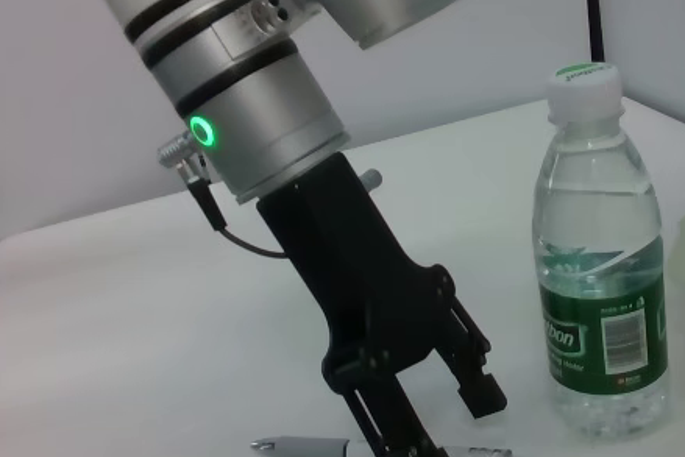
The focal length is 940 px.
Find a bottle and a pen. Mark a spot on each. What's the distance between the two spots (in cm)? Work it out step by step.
Bottle: pixel (604, 289), depth: about 42.3 cm
Pen: pixel (317, 446), depth: about 48.5 cm
Offset in the image plane: about 16.0 cm
Depth offset = 48.5 - 42.3 = 6.2 cm
Total distance = sqrt(offset in the image plane^2 + depth offset^2) = sqrt(16.0^2 + 6.2^2) = 17.2 cm
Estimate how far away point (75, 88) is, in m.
0.831
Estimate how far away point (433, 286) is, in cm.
41.6
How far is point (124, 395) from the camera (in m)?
0.570
